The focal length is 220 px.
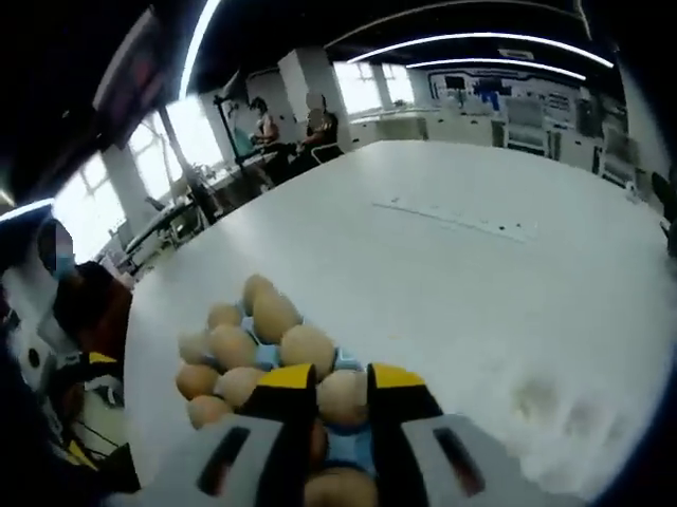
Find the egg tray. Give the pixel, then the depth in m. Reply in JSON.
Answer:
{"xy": [263, 355], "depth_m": 0.160}

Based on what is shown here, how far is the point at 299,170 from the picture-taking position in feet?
6.977

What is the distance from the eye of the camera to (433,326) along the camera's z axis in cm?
18.7

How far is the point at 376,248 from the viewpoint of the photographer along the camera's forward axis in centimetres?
30.4

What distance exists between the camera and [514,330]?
15.2 cm

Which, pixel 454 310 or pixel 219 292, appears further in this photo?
pixel 219 292

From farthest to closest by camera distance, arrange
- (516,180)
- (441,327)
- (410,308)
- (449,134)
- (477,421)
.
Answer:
1. (449,134)
2. (516,180)
3. (410,308)
4. (441,327)
5. (477,421)

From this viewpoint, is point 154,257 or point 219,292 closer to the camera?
point 219,292

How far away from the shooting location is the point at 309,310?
0.246 meters

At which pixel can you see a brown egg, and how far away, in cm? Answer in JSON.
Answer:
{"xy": [341, 401], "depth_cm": 10.5}

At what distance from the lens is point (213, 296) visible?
12.47 inches

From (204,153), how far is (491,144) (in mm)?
4643

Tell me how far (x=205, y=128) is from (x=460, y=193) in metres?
4.740

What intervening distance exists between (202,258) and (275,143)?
2.169 metres

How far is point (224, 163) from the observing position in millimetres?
3706

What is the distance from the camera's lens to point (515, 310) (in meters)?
0.166

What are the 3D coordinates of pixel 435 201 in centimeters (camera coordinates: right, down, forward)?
(17.0, -10.9, 36.8)

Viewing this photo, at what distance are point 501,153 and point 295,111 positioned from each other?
4.453 metres

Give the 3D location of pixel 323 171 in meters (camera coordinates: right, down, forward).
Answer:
(-0.064, -0.309, 0.722)
